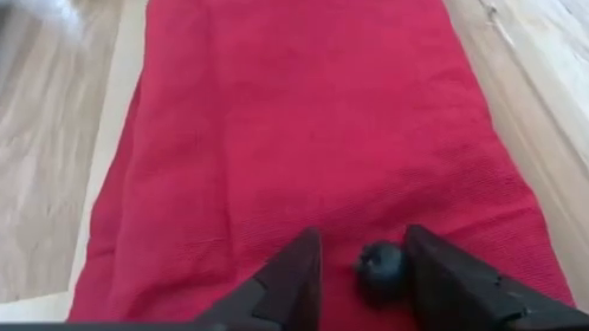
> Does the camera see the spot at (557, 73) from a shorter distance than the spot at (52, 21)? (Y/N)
Y
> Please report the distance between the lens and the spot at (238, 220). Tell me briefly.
It's 114 mm away.
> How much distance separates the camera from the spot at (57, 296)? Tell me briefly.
118 mm from the camera.
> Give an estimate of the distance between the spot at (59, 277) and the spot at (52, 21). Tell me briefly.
I get 135 mm.
